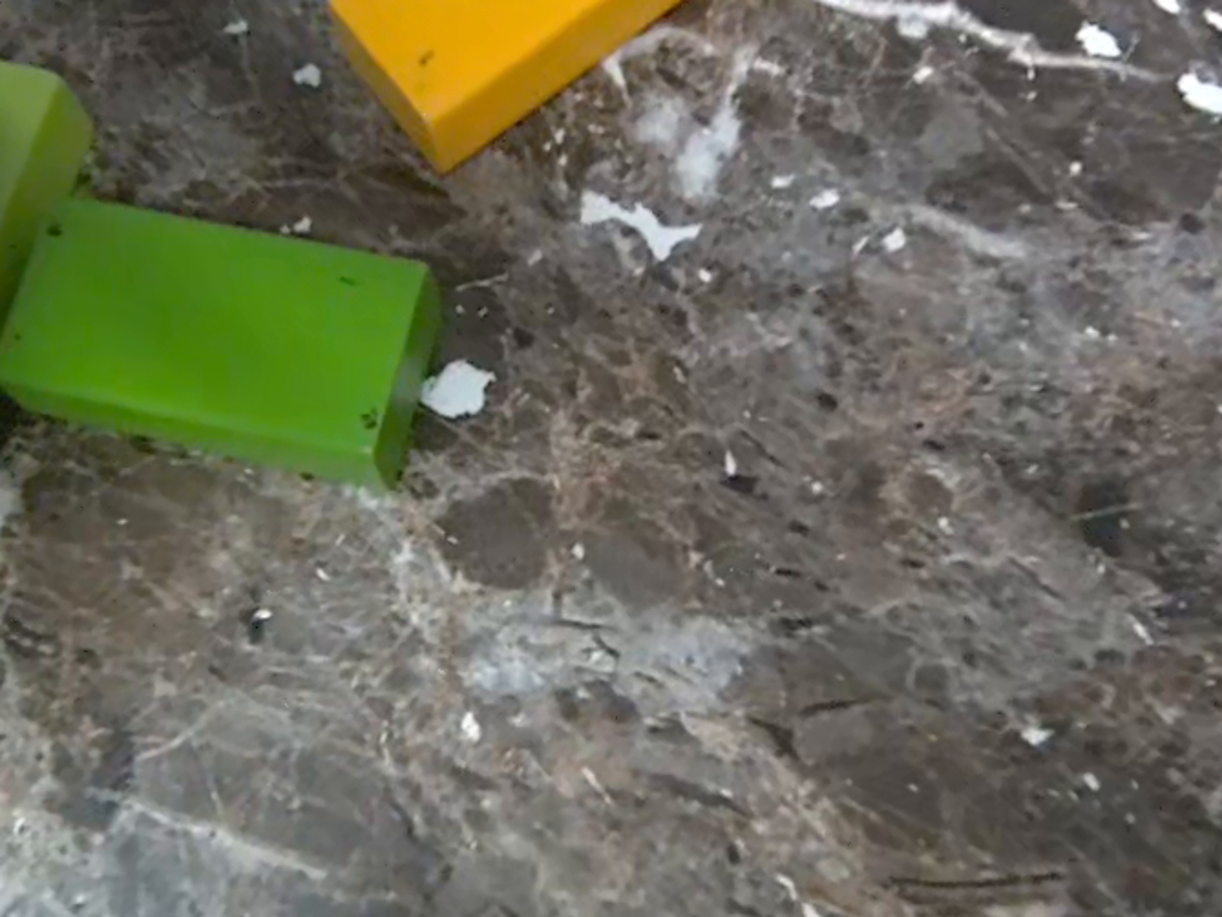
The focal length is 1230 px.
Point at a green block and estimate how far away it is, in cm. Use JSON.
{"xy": [185, 331], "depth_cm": 17.7}
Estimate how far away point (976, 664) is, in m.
0.166
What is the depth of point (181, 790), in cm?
17.3
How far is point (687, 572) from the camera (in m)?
0.174
